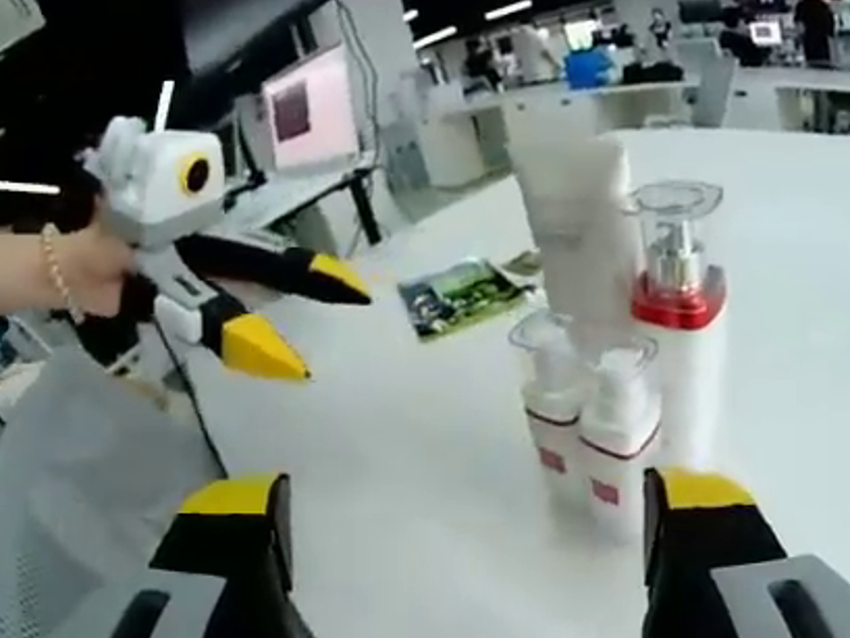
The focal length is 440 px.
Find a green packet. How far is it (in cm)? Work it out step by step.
Pixel: (464, 287)
Edges: (407, 315), (510, 276)
Apparent size = √((510 − 407)² + (315 − 276)²) = 110 px
Actual size ≈ 12.6 cm
Distance from the camera = focal length × actual size / apparent size = 440 × 12.6 / 110 = 50.4 cm
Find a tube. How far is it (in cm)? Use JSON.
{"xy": [574, 229], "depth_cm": 19.5}
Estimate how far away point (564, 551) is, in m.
0.202
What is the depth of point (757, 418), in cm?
23.3
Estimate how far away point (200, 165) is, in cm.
22.8
